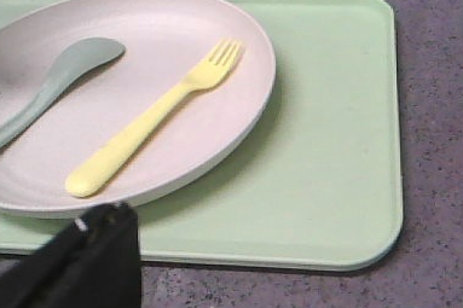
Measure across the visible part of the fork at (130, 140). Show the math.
Physical size: about 16.1 cm
Opposite edges: (70, 194), (241, 43)
Size in pixels = sqrt((241 - 70)^2 + (194 - 43)^2) = 228 px
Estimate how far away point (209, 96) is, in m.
0.423
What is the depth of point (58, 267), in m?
0.088
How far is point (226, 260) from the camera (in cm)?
31.1
